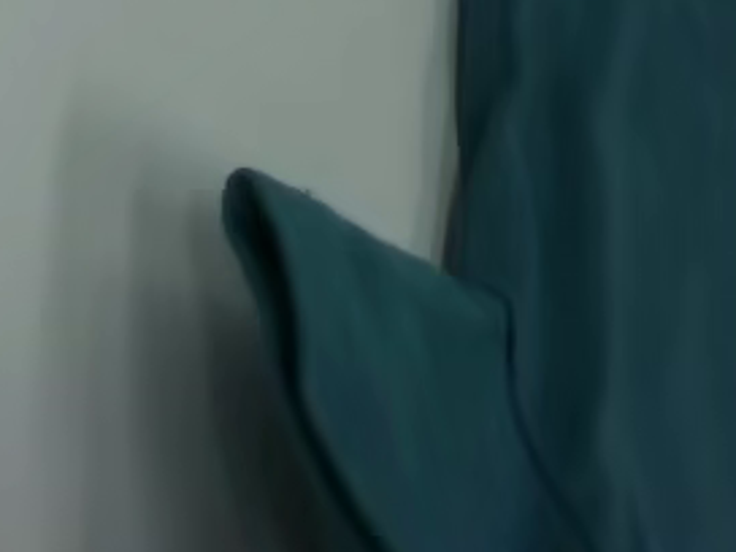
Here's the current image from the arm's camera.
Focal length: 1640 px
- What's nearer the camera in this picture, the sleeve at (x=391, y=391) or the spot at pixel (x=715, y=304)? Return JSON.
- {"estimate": "sleeve at (x=391, y=391)"}
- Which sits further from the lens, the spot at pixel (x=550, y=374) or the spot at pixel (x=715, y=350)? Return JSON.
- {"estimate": "spot at pixel (x=715, y=350)"}
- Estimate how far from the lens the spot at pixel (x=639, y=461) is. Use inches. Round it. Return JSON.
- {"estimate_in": 13}
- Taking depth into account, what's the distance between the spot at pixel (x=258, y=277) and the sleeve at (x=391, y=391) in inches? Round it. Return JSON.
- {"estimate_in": 1}
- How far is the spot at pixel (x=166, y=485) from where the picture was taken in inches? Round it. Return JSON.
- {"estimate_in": 8}
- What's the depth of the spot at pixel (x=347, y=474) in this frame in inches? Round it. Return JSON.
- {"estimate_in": 10}
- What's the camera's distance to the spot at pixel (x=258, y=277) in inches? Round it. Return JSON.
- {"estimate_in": 10}
